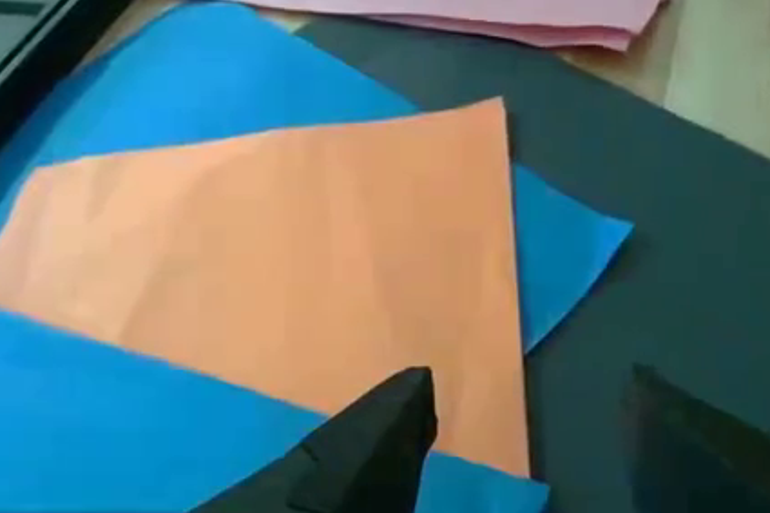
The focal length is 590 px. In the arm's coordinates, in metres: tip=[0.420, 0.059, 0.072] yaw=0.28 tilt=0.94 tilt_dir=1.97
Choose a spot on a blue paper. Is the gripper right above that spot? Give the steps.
Blue paper: pixel (42, 423)
Going straight down, the gripper lands at: (538, 501)
Offset right in the image ≈ -0.178 m
Offset up in the image ≈ 0.032 m
Image right, in the arm's axes = (cos(yaw), sin(yaw)) = (cos(0.28), sin(0.28)) = (0.961, 0.276)
Image up, in the arm's axes = (-sin(yaw), cos(yaw)) = (-0.276, 0.961)
Move = offset right · image right + offset up · image up = -0.178 · (0.961, 0.276) + 0.032 · (-0.276, 0.961) = (-0.180, -0.018) m
Target = tip + move = (0.420, 0.059) + (-0.180, -0.018) = (0.240, 0.041) m
Distance to move = √((-0.180)² + (-0.018)²) = 0.181 m
Lined up (within 0.02 m)? 0.181 ≥ 0.02, so no
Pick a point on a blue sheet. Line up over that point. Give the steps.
Blue sheet: pixel (211, 78)
Going straight down, the gripper lands at: (538, 501)
Offset right in the image ≈ -0.152 m
Offset up in the image ≈ 0.212 m
Image right, in the arm's axes = (cos(yaw), sin(yaw)) = (cos(0.28), sin(0.28)) = (0.961, 0.276)
Image up, in the arm's axes = (-sin(yaw), cos(yaw)) = (-0.276, 0.961)
Move = offset right · image right + offset up · image up = -0.152 · (0.961, 0.276) + 0.212 · (-0.276, 0.961) = (-0.205, 0.162) m
Target = tip + move = (0.420, 0.059) + (-0.205, 0.162) = (0.215, 0.221) m
Distance to move = √((-0.205)² + 0.162²) = 0.261 m
Lined up already (within 0.02 m)? 0.261 ≥ 0.02, so no
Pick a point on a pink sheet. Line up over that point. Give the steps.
Pink sheet: pixel (544, 6)
Going straight down, the gripper lands at: (538, 501)
Offset right in the image ≈ 0.020 m
Offset up in the image ≈ 0.232 m
Image right, in the arm's axes = (cos(yaw), sin(yaw)) = (cos(0.28), sin(0.28)) = (0.961, 0.276)
Image up, in the arm's axes = (-sin(yaw), cos(yaw)) = (-0.276, 0.961)
Move = offset right · image right + offset up · image up = 0.020 · (0.961, 0.276) + 0.232 · (-0.276, 0.961) = (-0.045, 0.228) m
Target = tip + move = (0.420, 0.059) + (-0.045, 0.228) = (0.375, 0.287) m
Distance to move = √((-0.045)² + 0.228²) = 0.232 m
Lined up already (within 0.02 m)? 0.232 ≥ 0.02, so no
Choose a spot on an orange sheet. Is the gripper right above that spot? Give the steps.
Orange sheet: pixel (287, 256)
Going straight down, the gripper lands at: (538, 501)
Offset right in the image ≈ -0.094 m
Offset up in the image ≈ 0.098 m
Image right, in the arm's axes = (cos(yaw), sin(yaw)) = (cos(0.28), sin(0.28)) = (0.961, 0.276)
Image up, in the arm's axes = (-sin(yaw), cos(yaw)) = (-0.276, 0.961)
Move = offset right · image right + offset up · image up = -0.094 · (0.961, 0.276) + 0.098 · (-0.276, 0.961) = (-0.117, 0.068) m
Target = tip + move = (0.420, 0.059) + (-0.117, 0.068) = (0.303, 0.127) m
Distance to move = √((-0.117)² + 0.068²) = 0.135 m
Lined up (within 0.02 m)? 0.135 ≥ 0.02, so no
